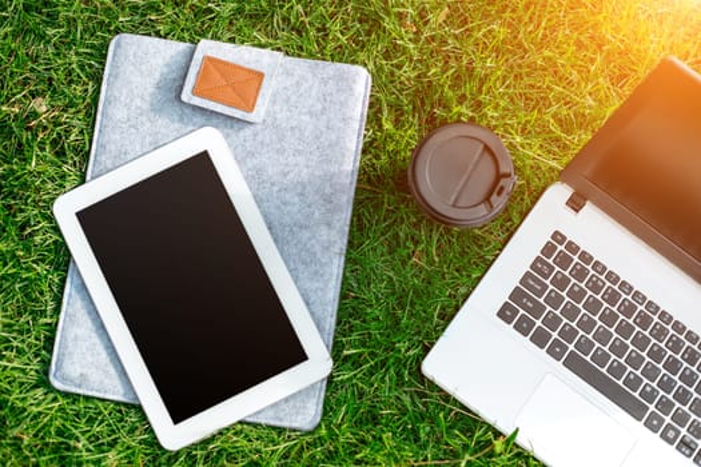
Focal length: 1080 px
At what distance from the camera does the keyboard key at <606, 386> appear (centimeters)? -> 98.9 cm.
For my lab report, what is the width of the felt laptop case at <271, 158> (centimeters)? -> 26.2 cm.
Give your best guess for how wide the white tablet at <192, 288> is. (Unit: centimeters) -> 17.7 cm.
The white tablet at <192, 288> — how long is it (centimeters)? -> 26.4 cm.
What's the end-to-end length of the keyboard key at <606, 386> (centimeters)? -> 8.9 cm.
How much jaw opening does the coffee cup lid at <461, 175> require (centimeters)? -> 9.4 cm.
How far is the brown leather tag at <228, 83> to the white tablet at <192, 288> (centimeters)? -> 20.3 cm.
